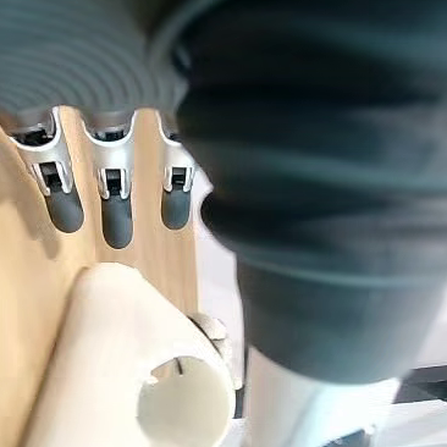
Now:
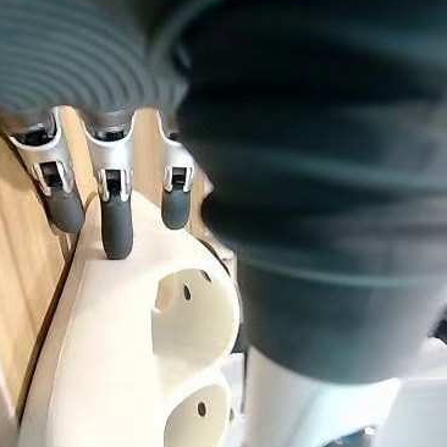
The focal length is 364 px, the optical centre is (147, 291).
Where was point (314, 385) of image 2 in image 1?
on the gripper
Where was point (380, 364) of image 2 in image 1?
on the gripper
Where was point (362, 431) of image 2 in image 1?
on the gripper
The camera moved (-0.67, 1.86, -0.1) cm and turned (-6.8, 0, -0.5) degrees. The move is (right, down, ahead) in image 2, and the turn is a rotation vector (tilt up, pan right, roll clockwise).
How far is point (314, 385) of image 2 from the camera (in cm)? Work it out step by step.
Same point in image 1: it moves with the camera, so can't triangulate
Depth by eye ≈ 6.0 cm
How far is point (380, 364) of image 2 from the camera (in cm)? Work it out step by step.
Same point in image 1: it moves with the camera, so can't triangulate
Depth by eye ≈ 5.6 cm
